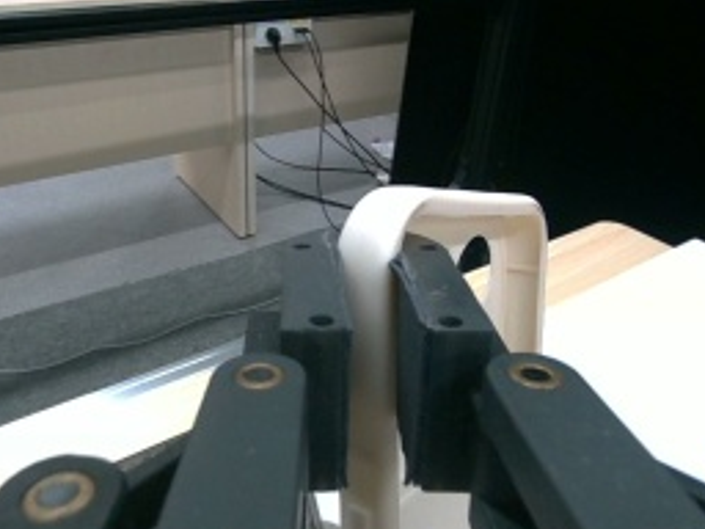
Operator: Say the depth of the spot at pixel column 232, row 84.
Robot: 1.60 m or so.
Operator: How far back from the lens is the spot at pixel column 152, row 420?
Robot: Around 0.44 m.
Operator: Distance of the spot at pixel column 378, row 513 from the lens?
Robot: The depth is 0.10 m.
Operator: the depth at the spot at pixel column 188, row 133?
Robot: Somewhere near 1.61 m.
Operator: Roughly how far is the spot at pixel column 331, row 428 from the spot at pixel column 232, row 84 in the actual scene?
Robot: ~1.63 m
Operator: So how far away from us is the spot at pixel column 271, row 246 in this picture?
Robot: Roughly 1.86 m.
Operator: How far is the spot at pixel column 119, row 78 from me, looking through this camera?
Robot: Close to 1.42 m.
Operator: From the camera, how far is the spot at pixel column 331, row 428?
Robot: 0.08 m from the camera.
